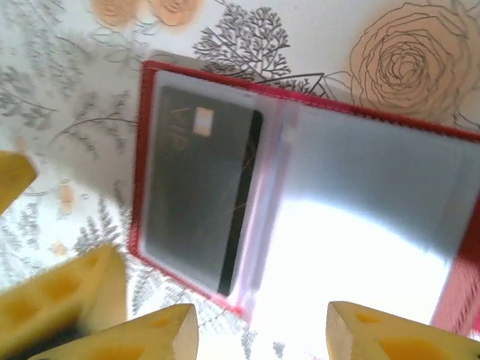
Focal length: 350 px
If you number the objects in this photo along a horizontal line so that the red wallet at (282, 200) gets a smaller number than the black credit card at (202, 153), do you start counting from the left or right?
right
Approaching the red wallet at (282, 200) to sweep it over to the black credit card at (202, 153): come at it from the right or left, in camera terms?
right
